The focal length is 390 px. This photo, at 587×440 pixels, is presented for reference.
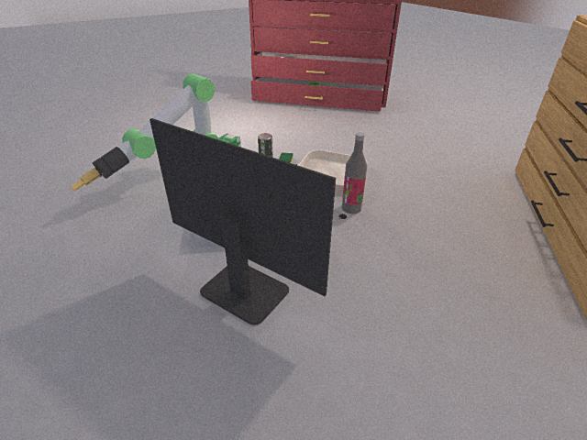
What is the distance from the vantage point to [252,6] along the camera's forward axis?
2.180 m

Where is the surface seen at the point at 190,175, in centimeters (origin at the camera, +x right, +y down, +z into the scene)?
(-26.3, -11.3, 98.1)

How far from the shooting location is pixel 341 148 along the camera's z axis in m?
1.885

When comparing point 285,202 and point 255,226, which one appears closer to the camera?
point 285,202

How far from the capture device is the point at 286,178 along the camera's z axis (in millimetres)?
795

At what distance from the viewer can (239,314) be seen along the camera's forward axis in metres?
1.042

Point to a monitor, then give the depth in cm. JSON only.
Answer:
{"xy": [254, 214], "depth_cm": 91.5}

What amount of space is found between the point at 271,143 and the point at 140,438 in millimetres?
1224

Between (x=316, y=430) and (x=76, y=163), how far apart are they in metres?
1.555

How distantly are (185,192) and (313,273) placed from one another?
41.1 cm

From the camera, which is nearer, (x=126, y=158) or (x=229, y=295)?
(x=229, y=295)

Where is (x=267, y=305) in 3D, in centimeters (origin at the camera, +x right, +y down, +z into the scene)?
(-7.2, 23.8, 106.8)

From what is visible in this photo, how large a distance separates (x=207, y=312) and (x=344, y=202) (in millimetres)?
648

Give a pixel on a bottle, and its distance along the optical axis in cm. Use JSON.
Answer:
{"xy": [355, 178], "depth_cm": 134.9}

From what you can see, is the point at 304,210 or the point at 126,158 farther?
the point at 126,158

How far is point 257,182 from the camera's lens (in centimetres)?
85.3

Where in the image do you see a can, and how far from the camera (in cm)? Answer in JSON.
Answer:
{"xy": [265, 144], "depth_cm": 169.3}

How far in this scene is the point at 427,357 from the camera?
3.123 ft

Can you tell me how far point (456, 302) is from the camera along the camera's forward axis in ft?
3.594

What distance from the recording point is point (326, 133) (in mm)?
2024
